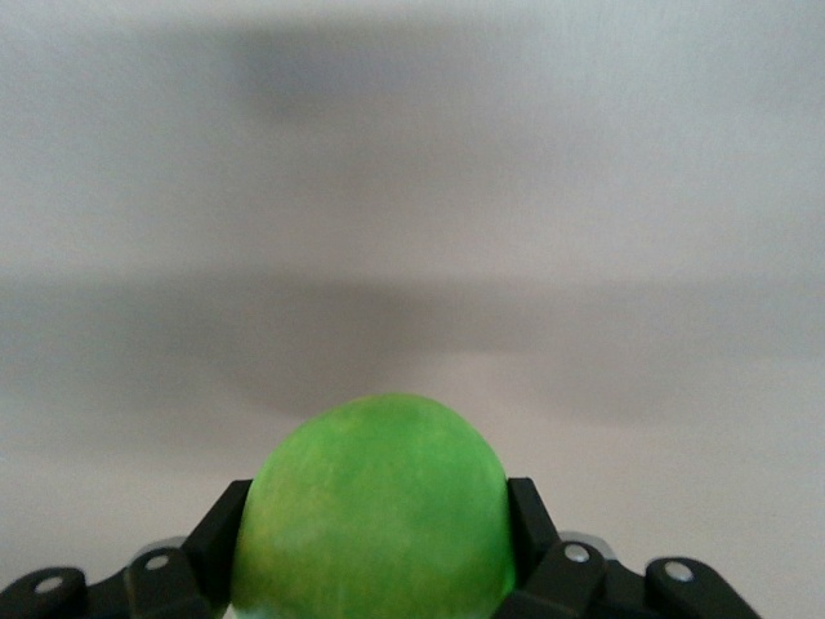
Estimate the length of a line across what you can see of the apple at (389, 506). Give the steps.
Actual size ≈ 6.9 cm
Endpoints: (245, 506), (507, 506)
Apparent size = 507 − 245 = 262 px
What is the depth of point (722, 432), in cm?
26.6
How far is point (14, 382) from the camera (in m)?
0.287
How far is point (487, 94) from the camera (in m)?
0.185
